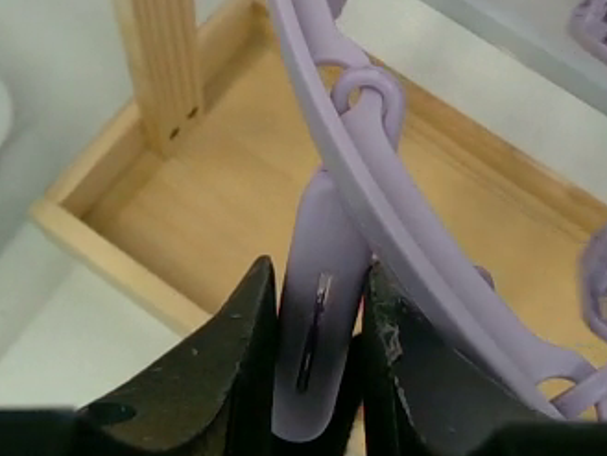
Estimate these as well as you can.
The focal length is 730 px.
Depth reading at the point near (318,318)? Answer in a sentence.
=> Relative to the camera, the point near (318,318) sits at a depth of 13.5 cm.
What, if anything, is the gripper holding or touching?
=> A purple plastic piece resembling part of a hanger.
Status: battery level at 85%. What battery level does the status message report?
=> The reported battery level is 85%.
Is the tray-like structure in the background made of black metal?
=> No, it appears to be light wood.
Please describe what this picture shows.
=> A dark two-fingered gripper is positioned around part of a purple plastic object resembling a hanger, with a light wooden frame on a pale surface behind it.
